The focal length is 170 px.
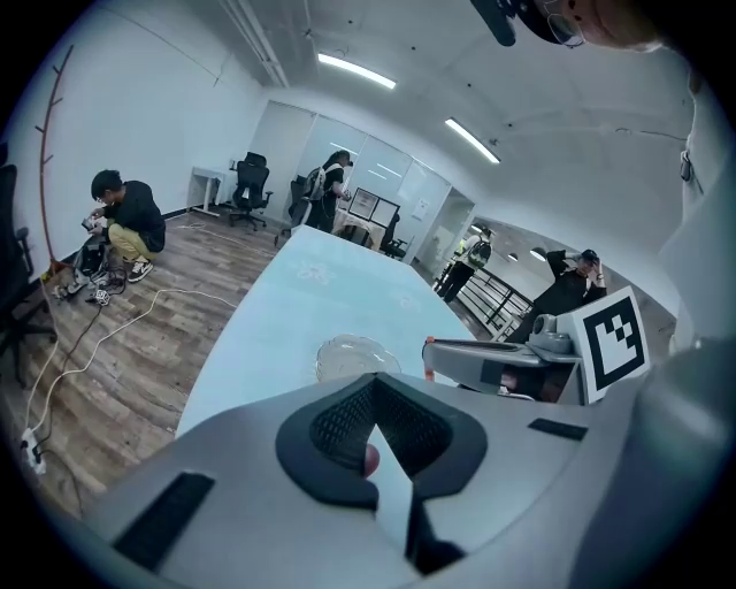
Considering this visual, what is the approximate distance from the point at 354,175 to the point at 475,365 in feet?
12.419

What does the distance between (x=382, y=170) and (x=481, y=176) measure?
2.511 metres

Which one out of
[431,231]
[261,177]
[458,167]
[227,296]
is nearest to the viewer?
[227,296]

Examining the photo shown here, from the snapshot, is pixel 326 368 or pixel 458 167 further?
pixel 458 167

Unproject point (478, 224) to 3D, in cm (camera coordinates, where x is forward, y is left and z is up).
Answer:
(422.2, -307.1, 186.9)

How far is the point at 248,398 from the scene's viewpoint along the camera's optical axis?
175 mm

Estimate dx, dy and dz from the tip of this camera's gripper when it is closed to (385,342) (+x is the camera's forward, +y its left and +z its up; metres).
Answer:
(0.286, -0.031, -0.066)

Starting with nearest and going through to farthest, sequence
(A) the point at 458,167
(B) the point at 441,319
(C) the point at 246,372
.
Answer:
1. (C) the point at 246,372
2. (B) the point at 441,319
3. (A) the point at 458,167

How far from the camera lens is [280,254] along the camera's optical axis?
53.1 centimetres

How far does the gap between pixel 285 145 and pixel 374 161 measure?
5.678 feet

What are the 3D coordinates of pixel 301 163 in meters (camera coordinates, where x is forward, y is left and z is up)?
(2.711, 1.269, 2.402)

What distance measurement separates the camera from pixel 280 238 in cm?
246.3

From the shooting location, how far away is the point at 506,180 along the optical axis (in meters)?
3.037

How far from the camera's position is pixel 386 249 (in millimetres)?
3481

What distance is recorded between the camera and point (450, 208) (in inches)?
172.17

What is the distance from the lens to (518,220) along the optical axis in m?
2.798

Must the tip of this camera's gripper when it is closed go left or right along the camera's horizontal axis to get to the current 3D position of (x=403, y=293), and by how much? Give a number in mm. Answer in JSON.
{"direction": "right", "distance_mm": 130}

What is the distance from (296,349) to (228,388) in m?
0.124

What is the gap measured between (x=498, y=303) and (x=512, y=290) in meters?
0.378

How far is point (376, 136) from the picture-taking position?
2705 millimetres

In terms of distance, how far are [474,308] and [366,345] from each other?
4.034 metres

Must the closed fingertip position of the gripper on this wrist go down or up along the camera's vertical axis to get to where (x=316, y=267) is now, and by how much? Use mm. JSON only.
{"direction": "up", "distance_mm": 135}

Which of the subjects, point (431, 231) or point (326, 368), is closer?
point (326, 368)

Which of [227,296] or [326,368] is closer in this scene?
[326,368]

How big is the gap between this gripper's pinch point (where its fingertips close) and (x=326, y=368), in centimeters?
17.2

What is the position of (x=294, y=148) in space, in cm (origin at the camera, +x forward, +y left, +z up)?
(253.8, 138.0, 265.0)

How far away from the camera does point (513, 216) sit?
2899 mm
